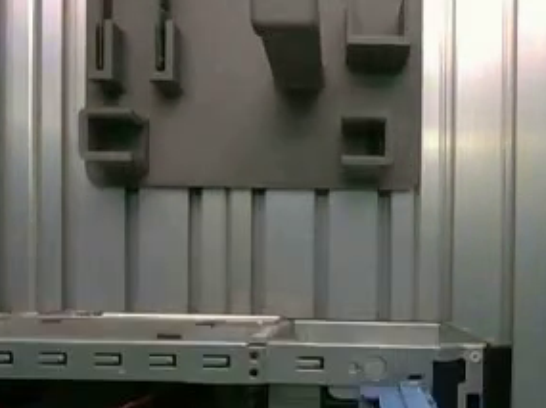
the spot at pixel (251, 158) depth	48.3 centimeters.
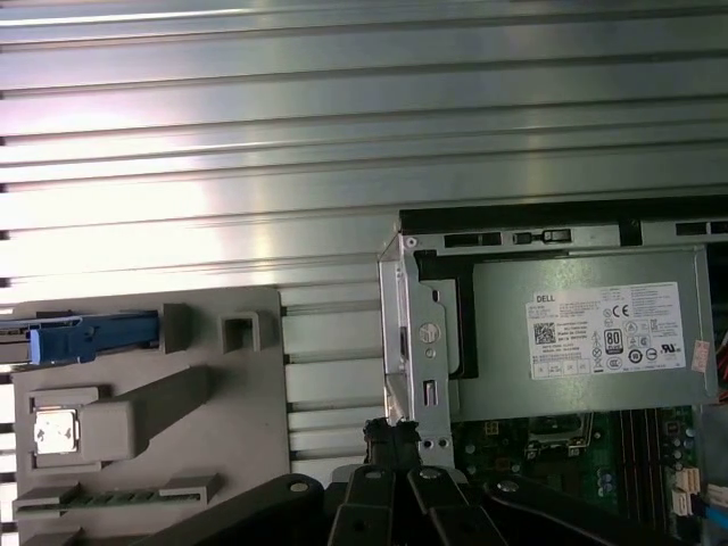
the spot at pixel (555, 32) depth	38.7 centimeters.
